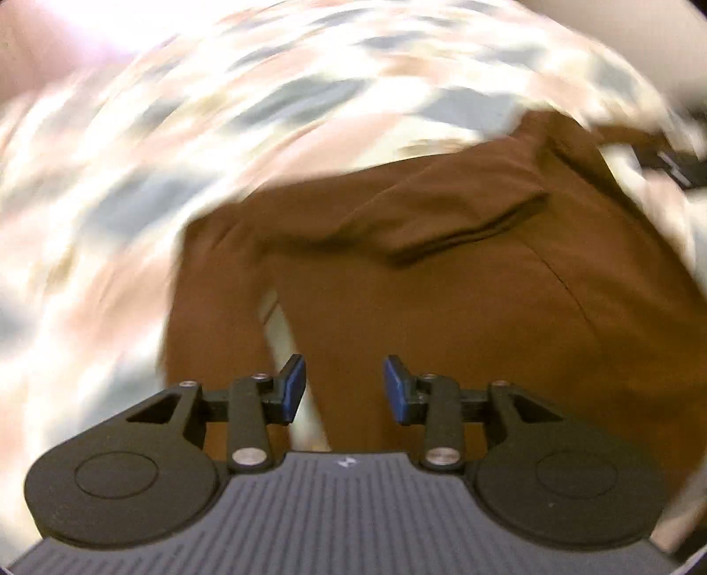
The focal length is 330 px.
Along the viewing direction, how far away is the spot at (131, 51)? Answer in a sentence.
That's 1048 mm.
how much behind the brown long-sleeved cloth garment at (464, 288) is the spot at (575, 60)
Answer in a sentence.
The spot at (575, 60) is 213 mm farther back.
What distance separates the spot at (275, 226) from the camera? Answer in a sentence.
It's 270 mm away.
